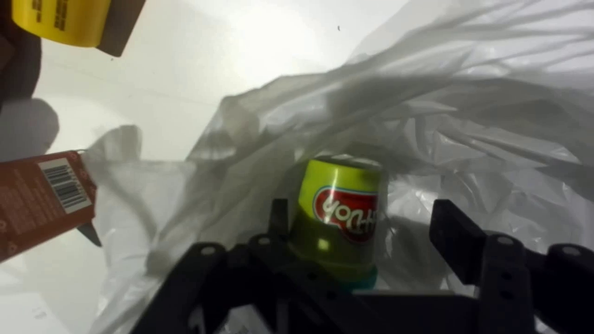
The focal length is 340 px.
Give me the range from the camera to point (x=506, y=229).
That's 0.18 metres.
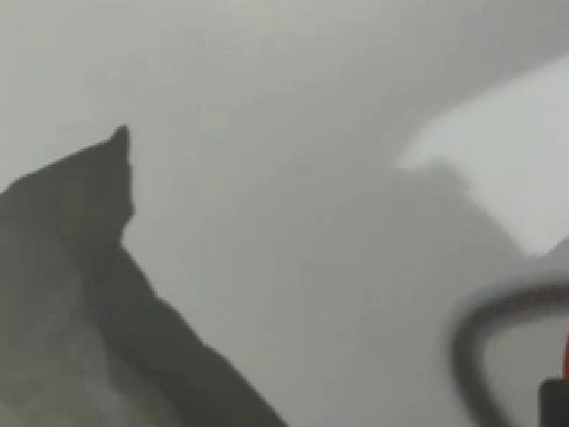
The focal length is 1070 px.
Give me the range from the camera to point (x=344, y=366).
That's 0.24 metres.
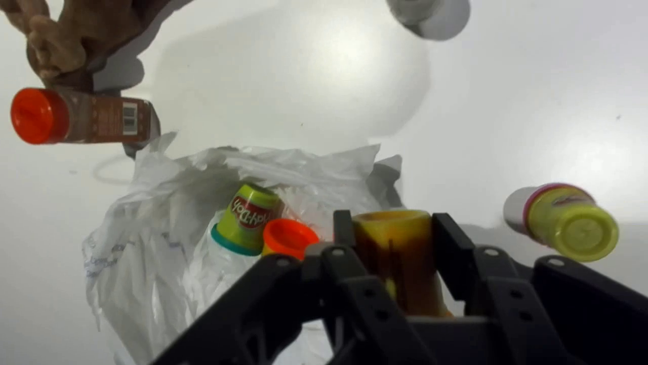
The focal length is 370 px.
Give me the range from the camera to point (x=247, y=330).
That's 0.09 metres.
